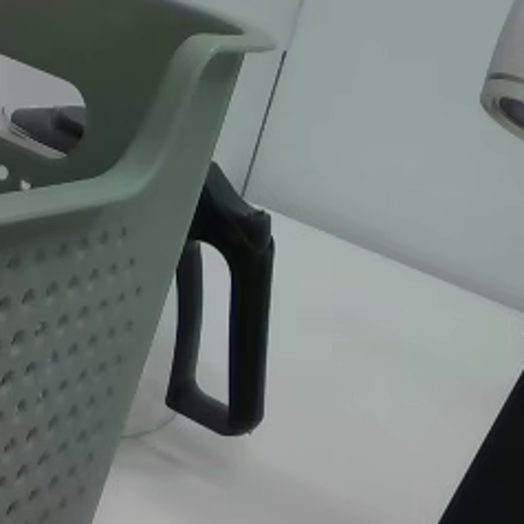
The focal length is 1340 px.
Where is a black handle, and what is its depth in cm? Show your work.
Location: (230, 227)
Edge pixels: (212, 429), (233, 188)
Apparent size = sqrt((233 - 212)^2 + (429 - 188)^2) = 242 px
True size: about 9.8 cm
Depth = focal length * true size / apparent size = 1340 * 9.8 / 242 = 54.3 cm
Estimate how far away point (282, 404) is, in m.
0.633
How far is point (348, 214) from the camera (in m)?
0.969
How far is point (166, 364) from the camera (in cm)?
61.8
